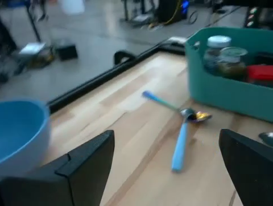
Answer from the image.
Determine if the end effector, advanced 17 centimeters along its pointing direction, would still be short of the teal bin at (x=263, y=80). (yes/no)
yes
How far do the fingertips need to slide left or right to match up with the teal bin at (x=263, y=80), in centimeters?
Roughly 18.5 centimeters right.
